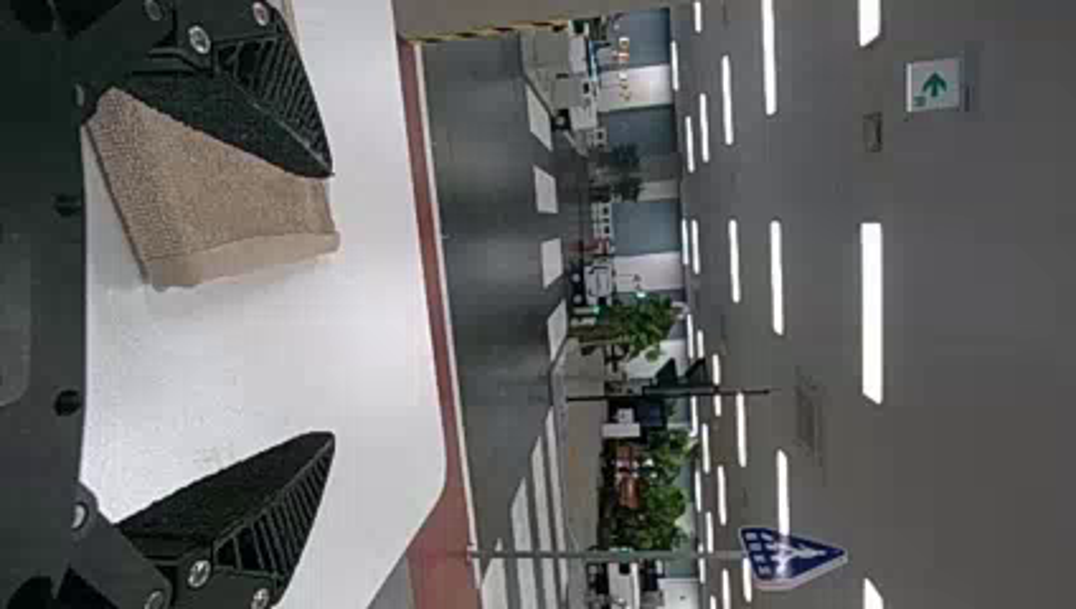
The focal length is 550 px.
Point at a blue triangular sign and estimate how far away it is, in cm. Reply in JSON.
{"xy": [790, 559], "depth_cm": 277.3}
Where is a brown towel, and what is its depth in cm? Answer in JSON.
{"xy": [222, 216], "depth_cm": 27.4}
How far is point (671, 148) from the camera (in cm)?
1150.0
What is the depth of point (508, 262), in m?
4.903
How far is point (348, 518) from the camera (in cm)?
40.0
